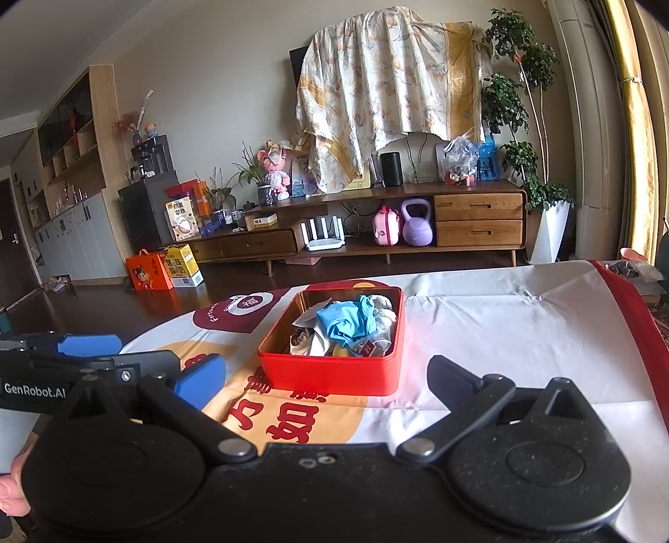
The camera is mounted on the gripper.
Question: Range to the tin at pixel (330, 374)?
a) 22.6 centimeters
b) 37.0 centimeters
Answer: b

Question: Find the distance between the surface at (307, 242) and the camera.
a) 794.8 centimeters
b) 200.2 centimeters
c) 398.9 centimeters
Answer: b

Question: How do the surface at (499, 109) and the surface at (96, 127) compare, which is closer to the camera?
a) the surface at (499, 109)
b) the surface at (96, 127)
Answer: a

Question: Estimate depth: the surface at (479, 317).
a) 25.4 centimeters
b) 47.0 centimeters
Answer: b

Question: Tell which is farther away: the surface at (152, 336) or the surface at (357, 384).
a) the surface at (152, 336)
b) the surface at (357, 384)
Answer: a

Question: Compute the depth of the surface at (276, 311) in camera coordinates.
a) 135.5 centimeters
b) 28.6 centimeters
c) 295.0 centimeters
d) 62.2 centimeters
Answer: d

